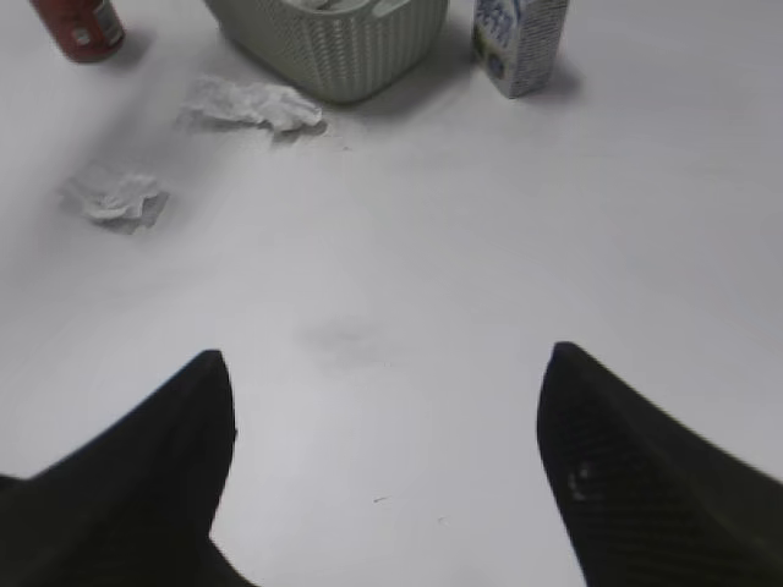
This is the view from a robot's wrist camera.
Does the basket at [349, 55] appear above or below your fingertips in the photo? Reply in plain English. The basket at [349, 55] appears above the fingertips in the photo.
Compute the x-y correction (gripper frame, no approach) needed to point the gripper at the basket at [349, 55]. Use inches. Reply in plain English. Go 0.8 in left and 1.5 in up.
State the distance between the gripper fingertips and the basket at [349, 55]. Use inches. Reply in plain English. I estimate 13.3 in.
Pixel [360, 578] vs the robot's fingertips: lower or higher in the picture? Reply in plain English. In the picture, pixel [360, 578] appears lower than the robot's fingertips.
